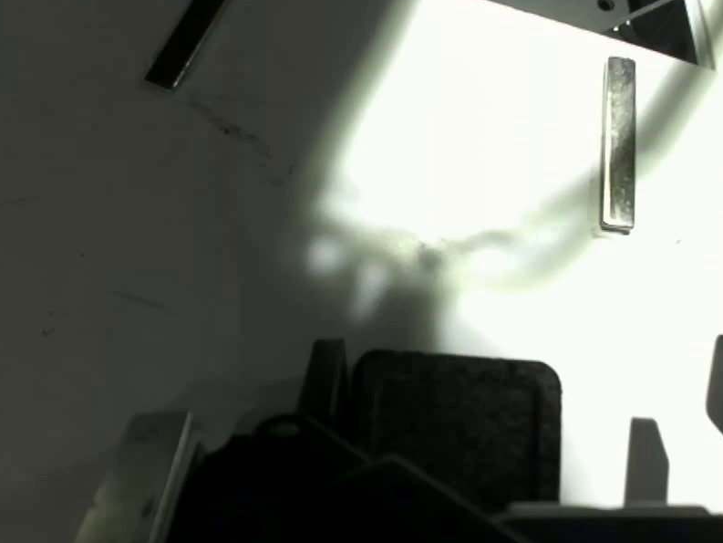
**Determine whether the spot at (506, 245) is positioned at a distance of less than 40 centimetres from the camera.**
Yes.

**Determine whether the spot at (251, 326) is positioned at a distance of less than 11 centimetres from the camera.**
No.

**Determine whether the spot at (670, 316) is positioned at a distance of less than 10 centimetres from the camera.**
No.

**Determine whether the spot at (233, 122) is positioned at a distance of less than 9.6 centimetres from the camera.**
No.

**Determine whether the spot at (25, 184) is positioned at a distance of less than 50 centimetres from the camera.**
Yes.

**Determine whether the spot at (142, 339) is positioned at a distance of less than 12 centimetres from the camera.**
No.

